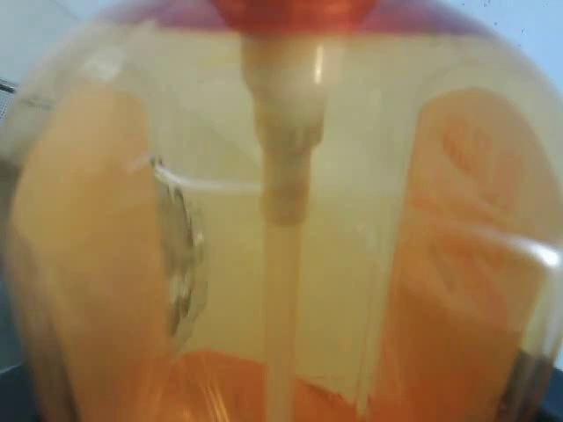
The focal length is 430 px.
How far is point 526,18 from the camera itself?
1.317 feet
